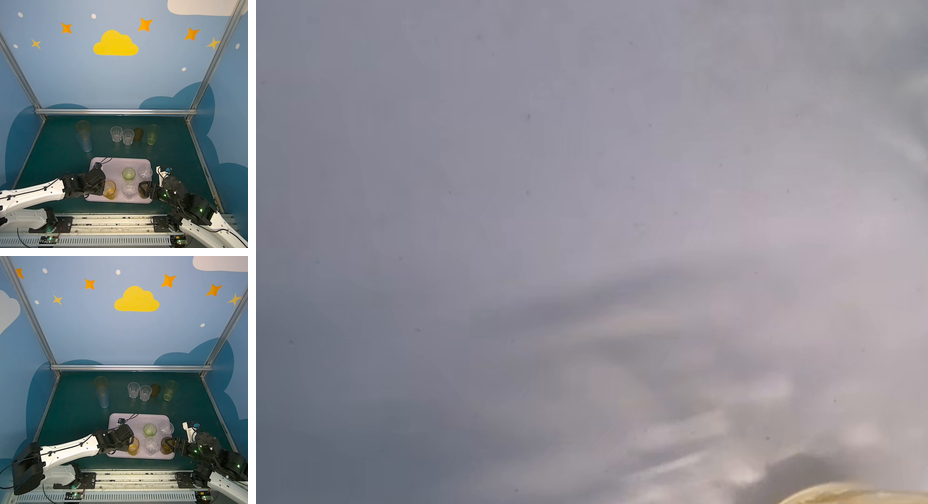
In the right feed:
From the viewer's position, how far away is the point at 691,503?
0.155 m

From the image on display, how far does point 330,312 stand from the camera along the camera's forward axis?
0.510 feet

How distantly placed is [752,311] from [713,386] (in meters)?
0.022

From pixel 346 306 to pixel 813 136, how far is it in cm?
12.3

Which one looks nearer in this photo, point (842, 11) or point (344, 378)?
point (344, 378)

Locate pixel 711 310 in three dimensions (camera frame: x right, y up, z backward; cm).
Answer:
(3.2, -1.5, -16.2)

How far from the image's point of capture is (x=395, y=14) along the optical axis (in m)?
0.166

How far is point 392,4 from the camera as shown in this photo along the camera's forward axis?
16.6 cm

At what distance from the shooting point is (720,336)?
0.530 feet

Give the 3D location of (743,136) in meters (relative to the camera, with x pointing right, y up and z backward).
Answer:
(0.041, 0.027, -0.169)

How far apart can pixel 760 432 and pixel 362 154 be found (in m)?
0.115

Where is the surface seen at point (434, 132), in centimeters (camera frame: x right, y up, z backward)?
(-3.5, 2.4, -16.3)

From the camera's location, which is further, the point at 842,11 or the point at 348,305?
the point at 842,11

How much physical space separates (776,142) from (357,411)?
0.121 metres

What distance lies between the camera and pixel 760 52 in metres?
0.172

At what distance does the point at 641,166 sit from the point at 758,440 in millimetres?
73

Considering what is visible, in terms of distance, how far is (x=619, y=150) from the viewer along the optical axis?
166 millimetres

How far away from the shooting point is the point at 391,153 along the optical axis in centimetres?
16.2

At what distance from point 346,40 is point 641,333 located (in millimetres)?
91

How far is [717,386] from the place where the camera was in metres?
0.160
